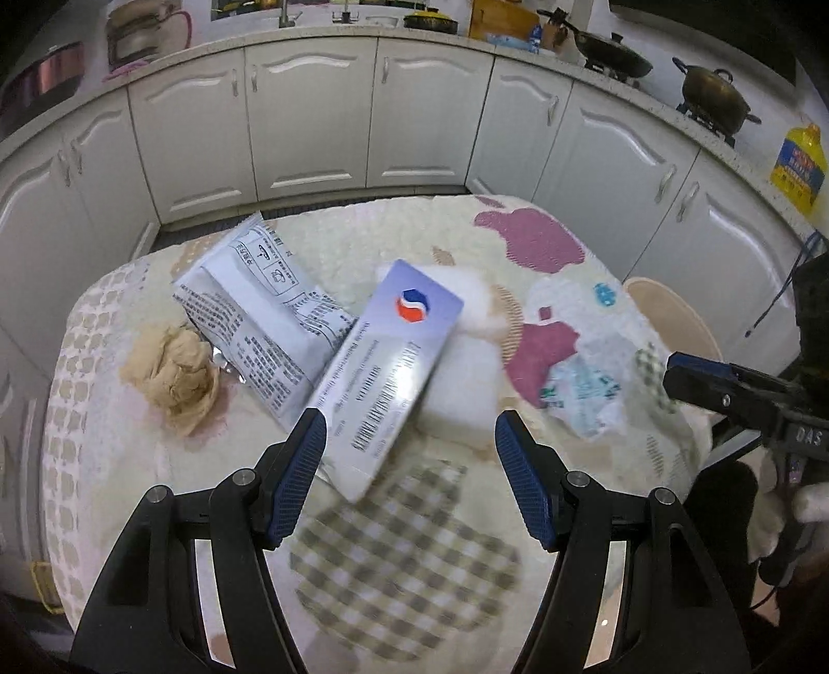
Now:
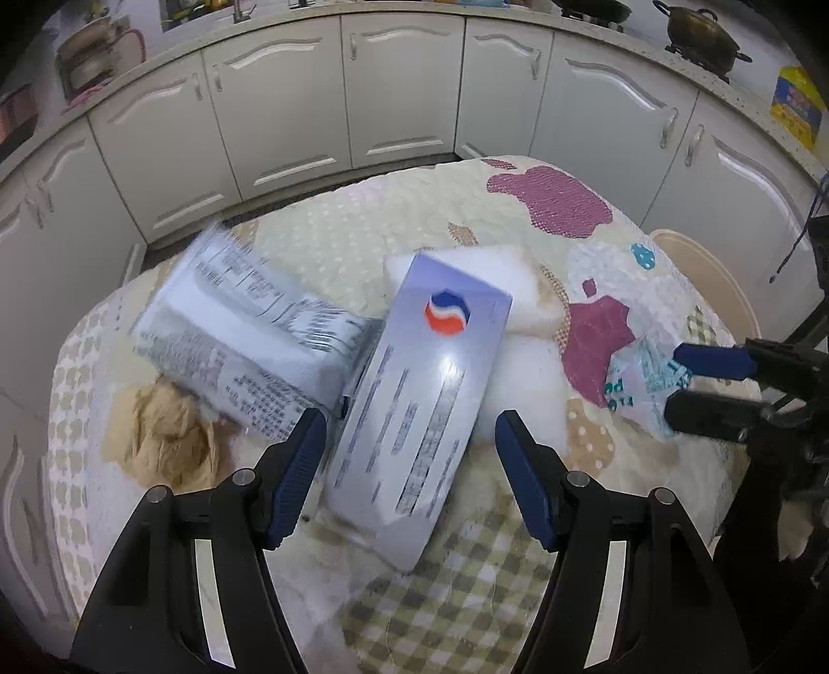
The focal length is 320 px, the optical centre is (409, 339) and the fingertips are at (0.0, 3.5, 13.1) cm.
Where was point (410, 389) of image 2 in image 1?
[376, 354]
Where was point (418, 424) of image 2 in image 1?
[378, 382]
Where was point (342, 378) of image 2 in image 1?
[324, 357]
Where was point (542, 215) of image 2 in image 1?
[517, 250]
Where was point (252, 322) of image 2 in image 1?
[268, 299]
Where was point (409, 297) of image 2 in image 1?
[385, 291]
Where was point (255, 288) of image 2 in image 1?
[277, 273]
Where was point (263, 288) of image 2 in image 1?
[284, 275]
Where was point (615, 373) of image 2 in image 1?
[551, 380]
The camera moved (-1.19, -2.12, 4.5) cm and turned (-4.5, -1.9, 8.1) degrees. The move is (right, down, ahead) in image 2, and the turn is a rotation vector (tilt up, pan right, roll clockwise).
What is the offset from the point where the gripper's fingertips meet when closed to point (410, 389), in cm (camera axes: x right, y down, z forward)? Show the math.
Match in image 1: (376, 354)
Lens distortion: small
Corrected for the turn = (376, 354) rotated by (4.5, 1.9, -8.1) degrees = (387, 333)
Shift in y = 333 - 389 = -56 px
Pixels from centre = 333 - 339 = -6 px
Depth = (focal length × move down - pixels from centre × move ahead) / shift = (320 × (-2.12) - (-6) × 4.5) / (-56) = (-678.4 - (-27)) / (-56) = -651.4 / (-56) = 11.6 cm
Right of the camera = (x - centre x) × depth / focal length = (410 - 409) × 11.6 / 320 = 0.0 cm
Down from the camera = (y - centre y) × depth / focal length = (389 - 339) × 11.6 / 320 = 1.8 cm
From the fingertips = (right, down, depth) - fingertips = (0.0, 1.8, 11.6) - (0.0, 3.5, 13.1) = (0.0, -1.7, -1.5) cm
Is that point where the fingertips would close? no
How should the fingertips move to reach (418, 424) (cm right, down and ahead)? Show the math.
Match in image 1: (378, 382)
Lens distortion: small
Corrected for the turn = (378, 382) rotated by (4.5, 1.9, -8.1) degrees = (393, 360)
Shift in y = 360 - 424 = -64 px
Pixels from centre = 360 - 339 = 21 px
Depth = (focal length × move down - pixels from centre × move ahead) / shift = (320 × (-2.12) - 21 × 4.5) / (-64) = (-678.4 - 94.5) / (-64) = -772.9 / (-64) = 12.1 cm
Right of the camera = (x - centre x) × depth / focal length = (418 - 409) × 12.1 / 320 = 0.3 cm
Down from the camera = (y - centre y) × depth / focal length = (424 - 339) × 12.1 / 320 = 3.2 cm
From the fingertips = (right, down, depth) - fingertips = (0.3, 3.2, 12.1) - (0.0, 3.5, 13.1) = (0.3, -0.3, -1.0) cm
Is that point where the fingertips would close? yes
